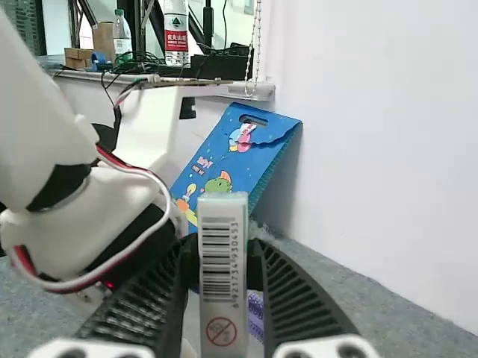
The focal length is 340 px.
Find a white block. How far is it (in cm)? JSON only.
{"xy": [222, 297], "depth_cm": 12.1}
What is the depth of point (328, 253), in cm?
56.1
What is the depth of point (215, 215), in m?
0.12
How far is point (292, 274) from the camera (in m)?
0.10
